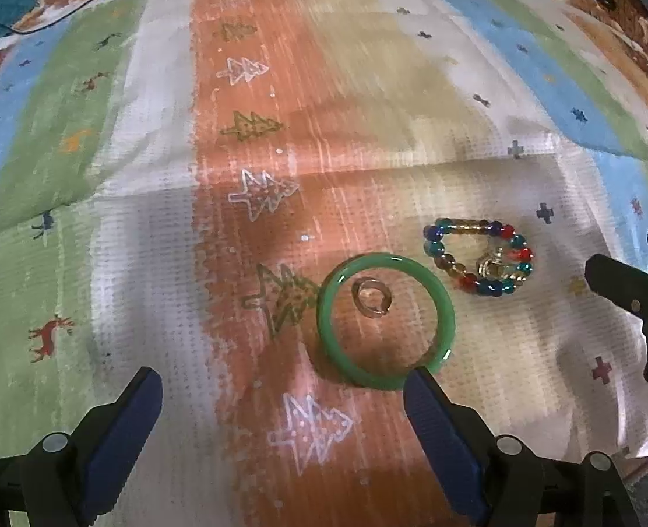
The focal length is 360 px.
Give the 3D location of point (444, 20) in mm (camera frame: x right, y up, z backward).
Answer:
(149, 282, -332)

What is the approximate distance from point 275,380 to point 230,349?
0.027 metres

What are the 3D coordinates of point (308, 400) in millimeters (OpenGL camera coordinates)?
(-6, -64, -160)

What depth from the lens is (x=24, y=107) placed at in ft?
0.789

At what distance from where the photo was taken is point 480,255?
0.204 m

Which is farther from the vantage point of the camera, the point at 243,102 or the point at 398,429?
the point at 243,102

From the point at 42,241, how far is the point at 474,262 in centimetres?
27.3

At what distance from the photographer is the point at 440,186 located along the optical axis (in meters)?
0.221

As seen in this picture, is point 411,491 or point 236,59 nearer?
point 411,491

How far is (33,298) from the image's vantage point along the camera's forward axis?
0.539 feet

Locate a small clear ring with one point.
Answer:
(370, 298)

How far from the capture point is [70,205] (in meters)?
0.191

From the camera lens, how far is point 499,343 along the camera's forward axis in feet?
0.598

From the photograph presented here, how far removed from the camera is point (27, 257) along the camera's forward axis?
0.175m

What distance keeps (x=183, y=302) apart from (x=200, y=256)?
28 millimetres

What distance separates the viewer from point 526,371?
17.6 centimetres

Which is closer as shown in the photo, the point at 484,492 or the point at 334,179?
the point at 484,492

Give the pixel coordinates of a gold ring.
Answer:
(495,267)

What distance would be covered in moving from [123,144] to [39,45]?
0.321 metres

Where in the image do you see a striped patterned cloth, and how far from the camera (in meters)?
[160,186], 0.202 meters
